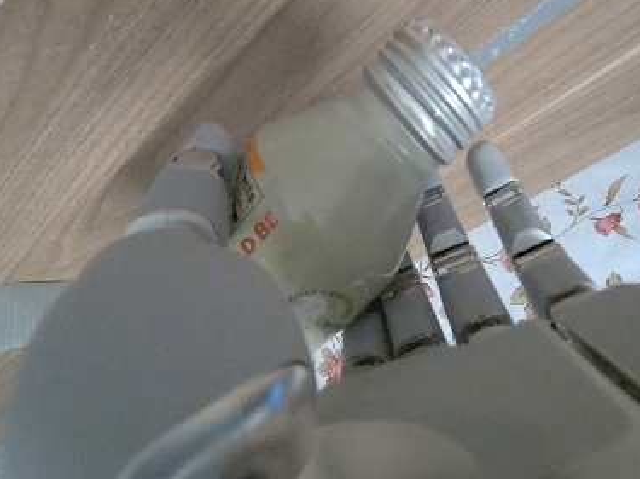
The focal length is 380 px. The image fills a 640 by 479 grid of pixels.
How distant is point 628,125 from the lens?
0.36 meters

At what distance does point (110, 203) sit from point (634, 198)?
489 mm

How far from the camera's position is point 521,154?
35.2 cm

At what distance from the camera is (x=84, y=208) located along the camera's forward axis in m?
0.25

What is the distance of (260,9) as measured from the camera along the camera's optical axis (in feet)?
0.57

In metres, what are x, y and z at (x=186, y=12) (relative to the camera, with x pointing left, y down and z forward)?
(0.057, -0.089, 0.169)

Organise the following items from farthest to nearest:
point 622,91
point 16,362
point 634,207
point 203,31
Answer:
point 16,362 → point 634,207 → point 622,91 → point 203,31

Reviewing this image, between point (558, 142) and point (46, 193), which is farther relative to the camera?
point (558, 142)

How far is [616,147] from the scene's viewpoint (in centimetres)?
39.7

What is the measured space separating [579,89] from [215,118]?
0.28m

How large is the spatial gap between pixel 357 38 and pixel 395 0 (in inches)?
0.94

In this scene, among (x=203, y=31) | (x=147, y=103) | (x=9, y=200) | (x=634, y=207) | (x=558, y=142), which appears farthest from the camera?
(x=634, y=207)

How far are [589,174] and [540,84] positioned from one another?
0.21 m

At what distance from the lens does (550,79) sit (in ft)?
0.89

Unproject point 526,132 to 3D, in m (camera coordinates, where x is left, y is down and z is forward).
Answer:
(-0.178, -0.085, 0.321)

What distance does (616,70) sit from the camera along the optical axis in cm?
28.5

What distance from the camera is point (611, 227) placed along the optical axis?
393 mm

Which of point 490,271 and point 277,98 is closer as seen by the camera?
point 277,98

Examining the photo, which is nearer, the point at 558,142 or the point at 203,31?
the point at 203,31

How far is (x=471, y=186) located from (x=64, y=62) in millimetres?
338

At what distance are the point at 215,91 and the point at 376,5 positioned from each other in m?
0.09

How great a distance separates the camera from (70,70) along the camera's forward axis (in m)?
0.18

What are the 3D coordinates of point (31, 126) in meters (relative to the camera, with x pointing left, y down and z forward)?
(0.141, -0.050, 0.195)
